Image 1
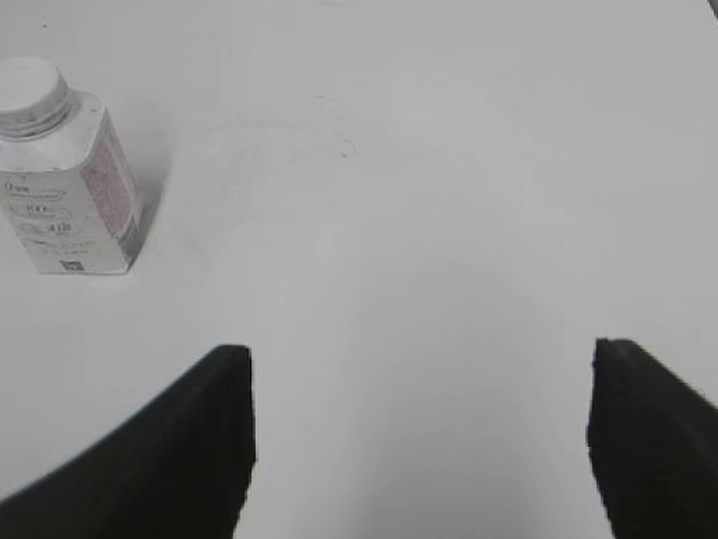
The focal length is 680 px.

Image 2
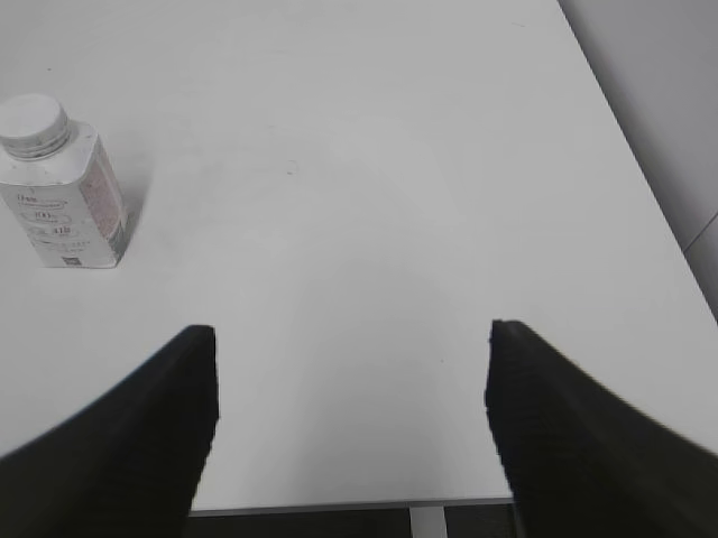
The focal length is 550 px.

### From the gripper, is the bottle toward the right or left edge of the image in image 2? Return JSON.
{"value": "left"}

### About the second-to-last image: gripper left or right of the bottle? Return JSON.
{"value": "right"}

